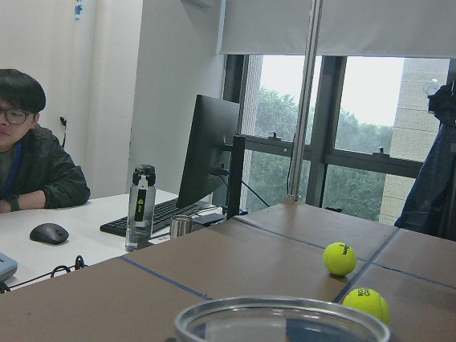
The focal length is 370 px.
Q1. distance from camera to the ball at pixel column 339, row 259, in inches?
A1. 29.7 inches

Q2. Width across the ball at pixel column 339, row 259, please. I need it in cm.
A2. 6.4 centimetres

